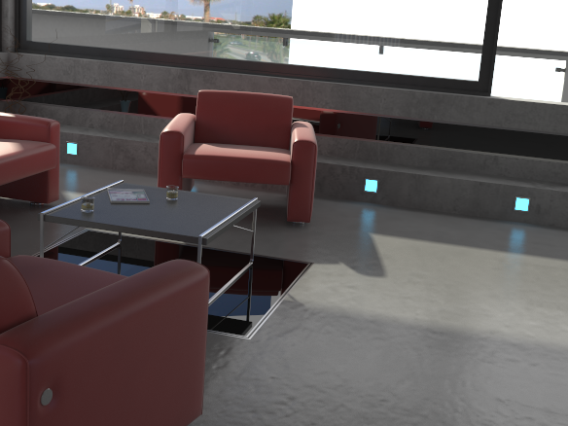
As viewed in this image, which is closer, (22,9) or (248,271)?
(248,271)

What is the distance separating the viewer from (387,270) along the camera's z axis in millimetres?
5612

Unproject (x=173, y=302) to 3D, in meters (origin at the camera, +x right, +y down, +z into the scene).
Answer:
(-0.39, 0.32, 3.03)

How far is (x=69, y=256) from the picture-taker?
17.8 feet

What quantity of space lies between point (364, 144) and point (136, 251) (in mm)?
2902

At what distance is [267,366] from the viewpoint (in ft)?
13.2

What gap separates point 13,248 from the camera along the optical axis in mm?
5479

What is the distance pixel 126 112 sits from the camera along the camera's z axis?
27.4ft

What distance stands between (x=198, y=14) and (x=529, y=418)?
5.56 m

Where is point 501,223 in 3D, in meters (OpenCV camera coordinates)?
(1.79, 0.08, 7.13)

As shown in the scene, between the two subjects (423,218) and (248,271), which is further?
(423,218)

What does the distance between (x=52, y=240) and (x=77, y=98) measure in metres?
3.09

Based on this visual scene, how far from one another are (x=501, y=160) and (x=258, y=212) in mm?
2244

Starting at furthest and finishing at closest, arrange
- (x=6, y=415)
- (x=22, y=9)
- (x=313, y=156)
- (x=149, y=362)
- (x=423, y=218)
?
(x=22, y=9) → (x=423, y=218) → (x=313, y=156) → (x=149, y=362) → (x=6, y=415)

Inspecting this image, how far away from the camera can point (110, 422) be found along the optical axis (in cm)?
278

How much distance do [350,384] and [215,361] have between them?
0.64m

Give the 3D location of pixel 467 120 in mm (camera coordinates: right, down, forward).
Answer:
(1597, -810, 7536)

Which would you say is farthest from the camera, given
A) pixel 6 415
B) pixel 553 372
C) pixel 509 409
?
pixel 553 372

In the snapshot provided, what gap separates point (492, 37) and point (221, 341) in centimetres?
440

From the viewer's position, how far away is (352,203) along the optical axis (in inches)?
292

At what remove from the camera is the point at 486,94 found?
7.56 metres

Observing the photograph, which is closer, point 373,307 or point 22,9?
point 373,307

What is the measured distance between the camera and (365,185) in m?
7.50
